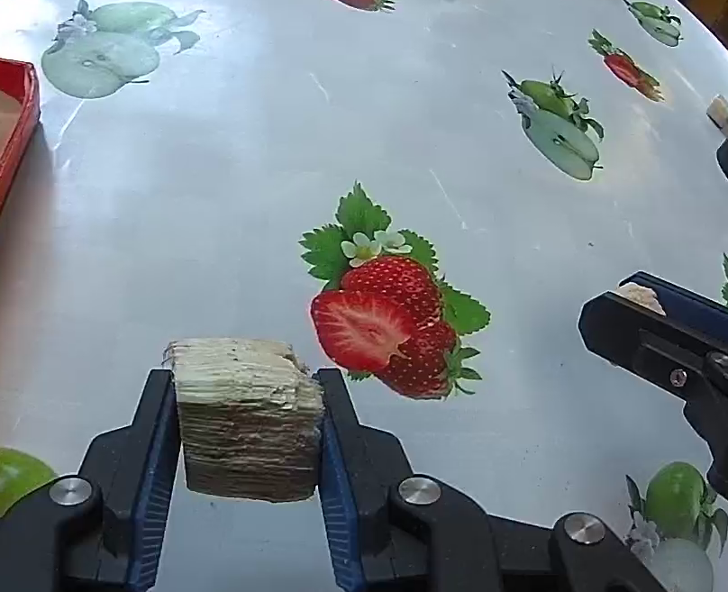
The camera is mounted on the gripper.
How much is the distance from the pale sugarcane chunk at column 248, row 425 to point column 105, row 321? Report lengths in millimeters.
101 millimeters.
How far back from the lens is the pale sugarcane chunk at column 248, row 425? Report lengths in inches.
3.9 inches.
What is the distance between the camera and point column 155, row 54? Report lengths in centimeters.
25.1 centimeters.
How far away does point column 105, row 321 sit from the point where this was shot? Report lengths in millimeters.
173 millimeters.
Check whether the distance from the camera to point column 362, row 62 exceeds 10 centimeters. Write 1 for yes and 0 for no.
1
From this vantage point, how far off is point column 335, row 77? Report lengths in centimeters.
28.1 centimeters.
